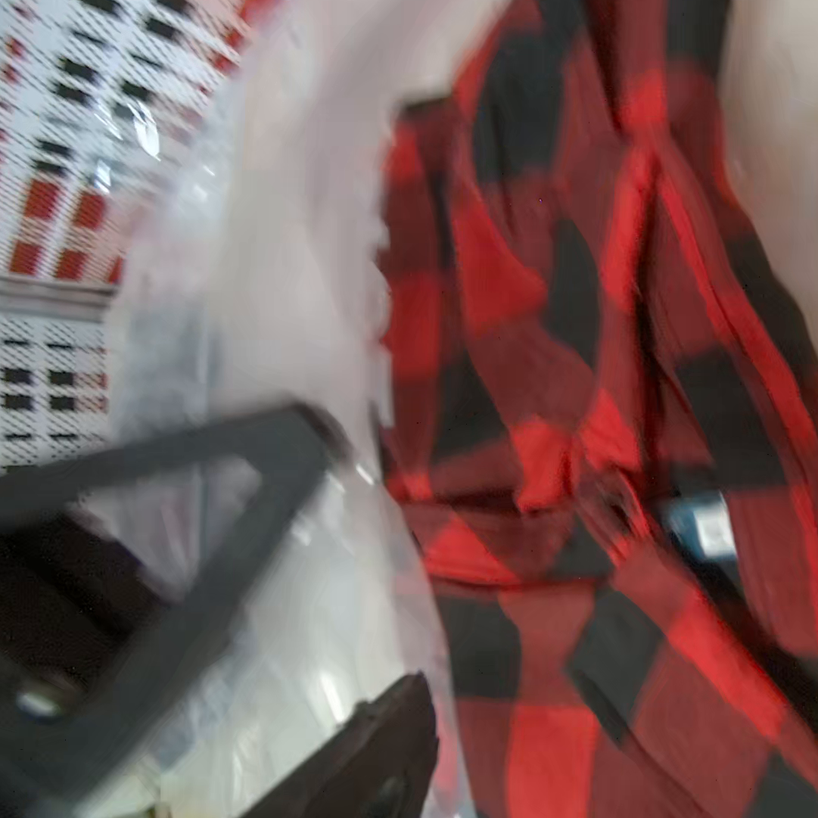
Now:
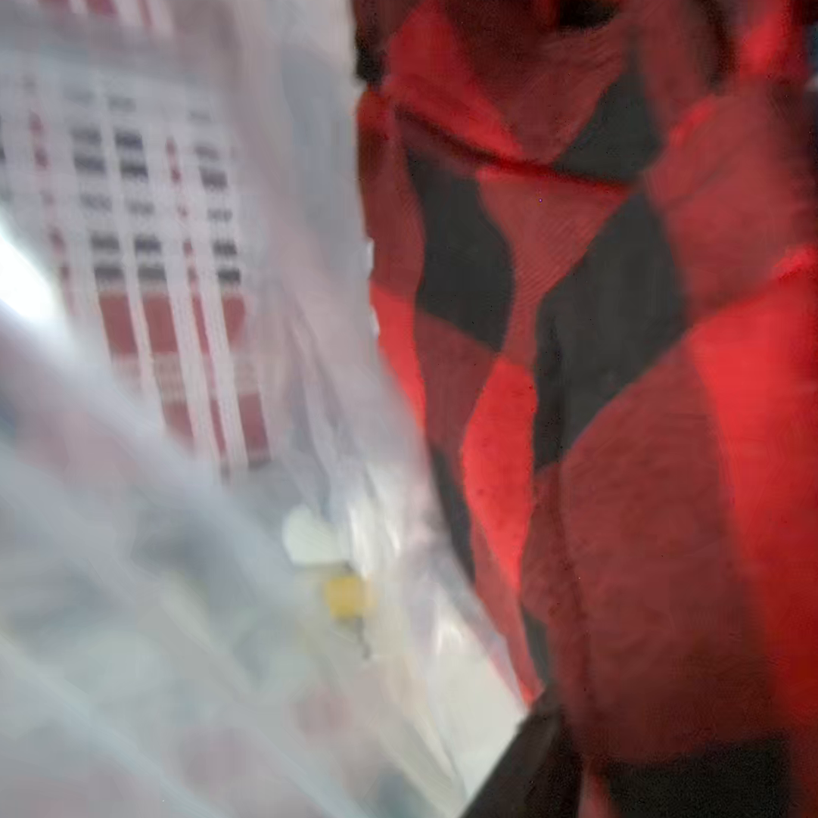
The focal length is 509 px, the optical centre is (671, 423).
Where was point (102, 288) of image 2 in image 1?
out of view
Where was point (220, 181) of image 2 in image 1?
[35, 408]
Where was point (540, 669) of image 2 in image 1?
moved
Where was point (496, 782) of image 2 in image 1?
on the gripper
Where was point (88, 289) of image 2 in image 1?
out of view
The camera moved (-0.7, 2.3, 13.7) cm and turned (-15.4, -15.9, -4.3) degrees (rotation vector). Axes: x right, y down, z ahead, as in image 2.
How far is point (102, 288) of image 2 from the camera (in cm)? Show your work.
Match in image 1: out of view, so can't triangulate
Estimated depth ≈ 55.4 cm
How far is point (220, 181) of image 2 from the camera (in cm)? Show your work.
Match in image 1: (35, 408)
Lens distortion: small, but non-square pixels can throw off triangulation
Estimated depth ≈ 62.4 cm
